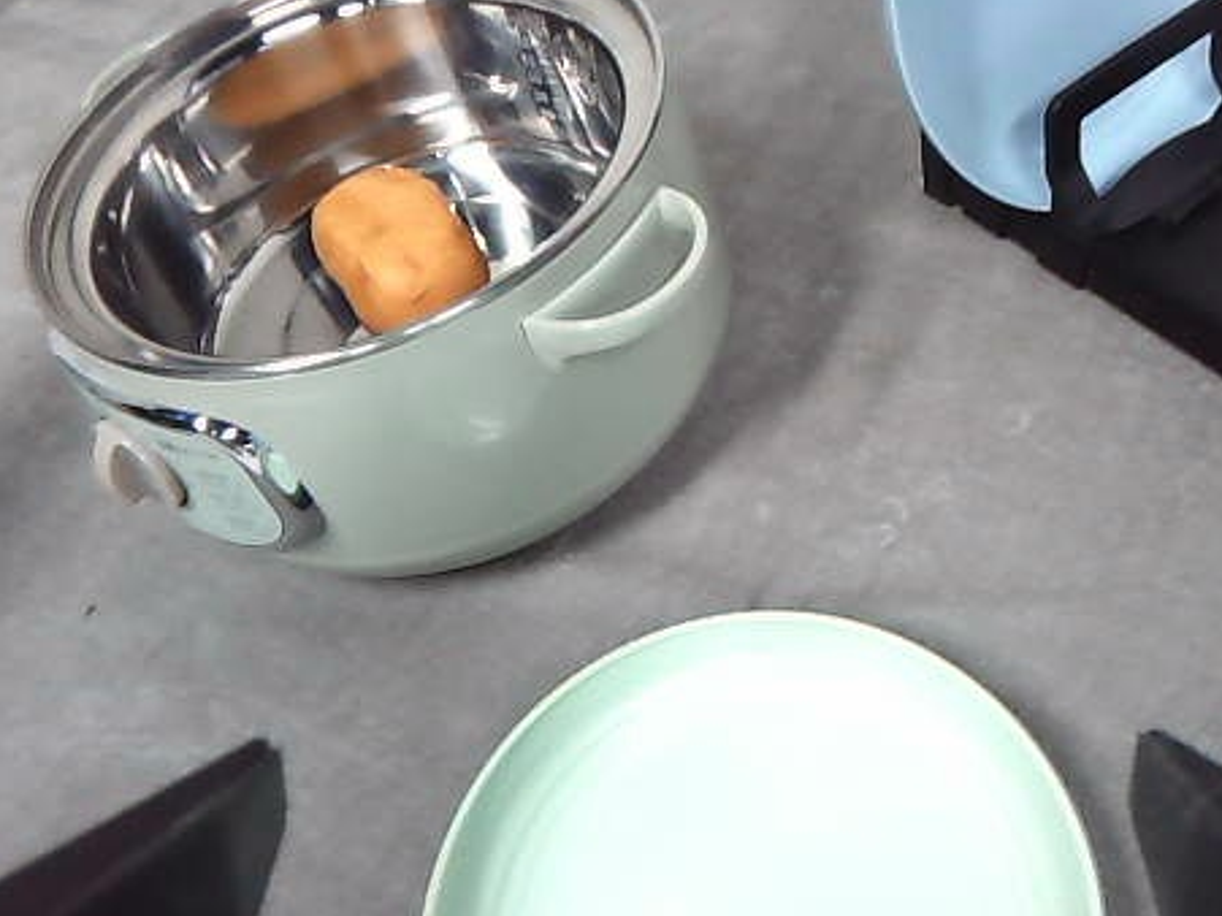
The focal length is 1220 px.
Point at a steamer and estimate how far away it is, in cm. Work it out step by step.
Position in the image: (513, 448)
Edge pixels: (64, 368), (696, 173)
Size in the image = √((696 − 64)² + (368 − 173)²) = 661 px
Real size ≈ 22.5 cm
Distance = focal length × real size ÷ size in the image = 1220 × 22.5 ÷ 661 = 41.5 cm
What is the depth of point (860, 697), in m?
0.405
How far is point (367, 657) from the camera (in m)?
0.468
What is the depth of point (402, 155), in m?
0.533
